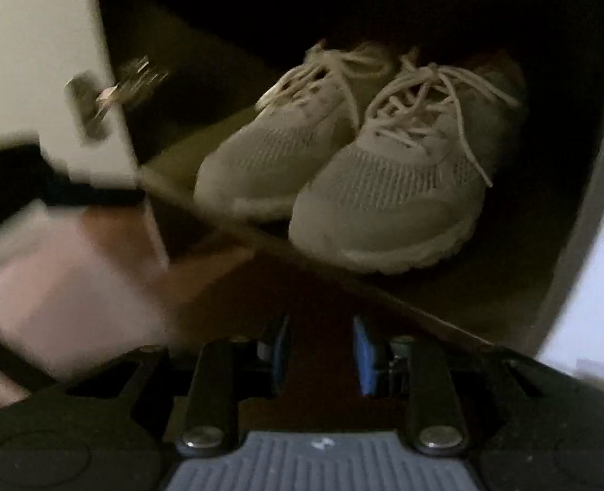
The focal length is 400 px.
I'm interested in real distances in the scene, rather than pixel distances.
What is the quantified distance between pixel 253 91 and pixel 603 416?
46.6cm

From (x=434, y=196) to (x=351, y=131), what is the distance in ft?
0.307

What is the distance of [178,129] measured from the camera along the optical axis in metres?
0.401

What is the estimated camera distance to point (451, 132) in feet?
0.786

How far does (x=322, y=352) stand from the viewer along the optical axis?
335mm

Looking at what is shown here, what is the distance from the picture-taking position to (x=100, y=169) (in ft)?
1.179

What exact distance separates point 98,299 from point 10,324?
0.423 feet

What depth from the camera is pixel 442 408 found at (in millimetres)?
64

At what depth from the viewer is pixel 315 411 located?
0.294m

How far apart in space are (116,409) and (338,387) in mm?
267

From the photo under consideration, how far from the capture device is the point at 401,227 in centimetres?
22.4

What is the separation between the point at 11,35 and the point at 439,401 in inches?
14.89

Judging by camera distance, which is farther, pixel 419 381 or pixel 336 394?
pixel 336 394

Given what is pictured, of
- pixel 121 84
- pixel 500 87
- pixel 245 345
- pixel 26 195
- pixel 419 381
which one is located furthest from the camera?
pixel 121 84

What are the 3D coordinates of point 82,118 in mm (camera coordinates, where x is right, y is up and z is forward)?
(-202, 112, 318)

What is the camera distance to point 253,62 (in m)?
0.436

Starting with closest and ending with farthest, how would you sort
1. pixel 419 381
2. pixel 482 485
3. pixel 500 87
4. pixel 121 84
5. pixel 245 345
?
pixel 482 485 → pixel 419 381 → pixel 245 345 → pixel 500 87 → pixel 121 84

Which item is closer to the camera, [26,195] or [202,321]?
[26,195]

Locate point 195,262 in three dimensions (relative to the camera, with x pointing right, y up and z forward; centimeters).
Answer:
(-11.9, -2.0, 44.2)

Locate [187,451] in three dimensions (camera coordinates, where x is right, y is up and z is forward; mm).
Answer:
(-18, -32, 55)

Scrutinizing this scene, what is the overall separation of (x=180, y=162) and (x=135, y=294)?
15.0 cm

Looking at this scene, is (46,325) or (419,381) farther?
(46,325)

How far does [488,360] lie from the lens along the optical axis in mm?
79
